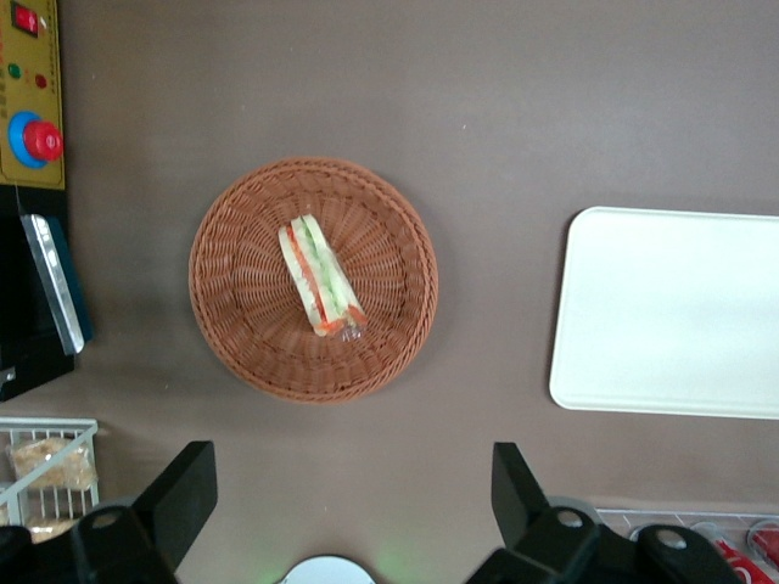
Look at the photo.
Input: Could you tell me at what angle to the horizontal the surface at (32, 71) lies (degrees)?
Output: 89 degrees
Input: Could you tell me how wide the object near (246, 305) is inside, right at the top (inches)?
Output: 11 inches
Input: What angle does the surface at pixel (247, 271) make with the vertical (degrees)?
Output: 88 degrees
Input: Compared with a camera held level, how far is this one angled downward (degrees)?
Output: 79 degrees
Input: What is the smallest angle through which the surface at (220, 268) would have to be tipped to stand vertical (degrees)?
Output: 32 degrees
